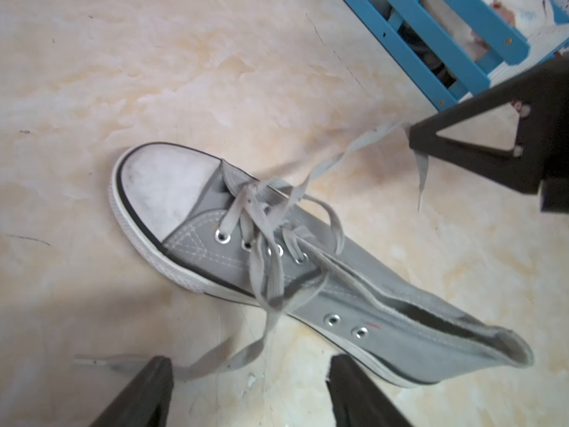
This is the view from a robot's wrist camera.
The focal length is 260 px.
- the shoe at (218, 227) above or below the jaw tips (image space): above
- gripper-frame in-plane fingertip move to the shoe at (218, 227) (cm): left 2; up 2
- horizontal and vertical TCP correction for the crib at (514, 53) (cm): right 31; up 12
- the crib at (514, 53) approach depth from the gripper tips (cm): 28
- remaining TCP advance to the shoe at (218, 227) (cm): 7
